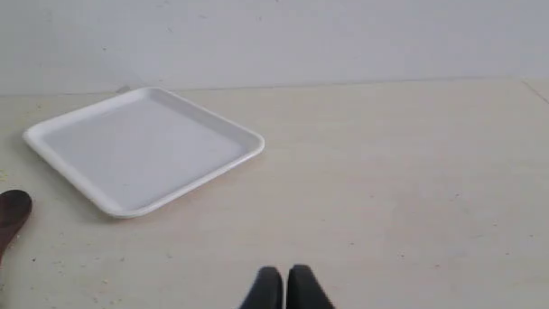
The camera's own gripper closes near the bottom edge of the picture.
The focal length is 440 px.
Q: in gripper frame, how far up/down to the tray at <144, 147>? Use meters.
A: 0.08 down
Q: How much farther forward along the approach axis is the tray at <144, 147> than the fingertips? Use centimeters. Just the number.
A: 41
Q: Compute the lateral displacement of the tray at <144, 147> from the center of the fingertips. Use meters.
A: 0.16 left
